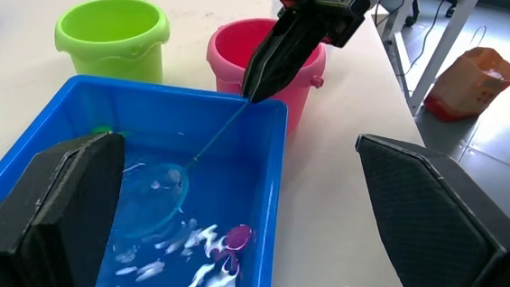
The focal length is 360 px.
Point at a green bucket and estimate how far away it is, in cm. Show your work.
Location: (124, 47)
Opposite edges: (55, 29), (162, 43)
Size in the image = √((162 − 55)² + (43 − 29)²) = 108 px
True size ≈ 11.0 cm
Distance = focal length × true size / size in the image = 360 × 11.0 / 108 = 36.7 cm
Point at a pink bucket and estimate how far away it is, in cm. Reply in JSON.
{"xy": [232, 45], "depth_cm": 37.3}
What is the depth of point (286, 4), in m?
0.254
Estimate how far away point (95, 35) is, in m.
0.413
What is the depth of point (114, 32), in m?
0.419
